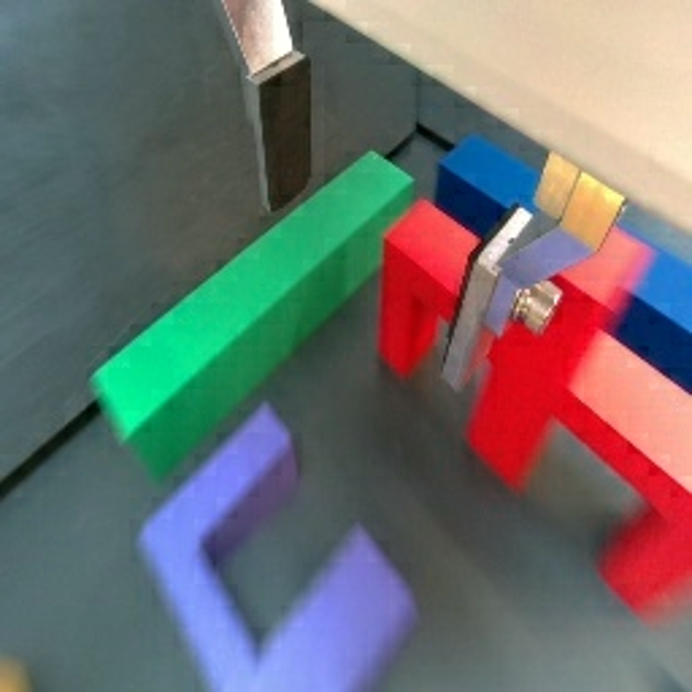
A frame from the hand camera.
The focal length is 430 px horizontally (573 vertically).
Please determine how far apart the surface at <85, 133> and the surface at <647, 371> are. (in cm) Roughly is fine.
28 centimeters
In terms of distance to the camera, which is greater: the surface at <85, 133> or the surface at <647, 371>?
The surface at <85, 133>
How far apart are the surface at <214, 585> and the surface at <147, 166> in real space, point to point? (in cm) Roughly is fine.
18 centimeters
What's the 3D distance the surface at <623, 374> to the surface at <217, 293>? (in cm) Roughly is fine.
19 centimeters
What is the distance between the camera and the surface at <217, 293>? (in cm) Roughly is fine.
23 centimeters
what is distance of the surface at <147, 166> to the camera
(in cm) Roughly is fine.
24 centimeters
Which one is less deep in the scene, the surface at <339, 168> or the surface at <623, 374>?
The surface at <623, 374>
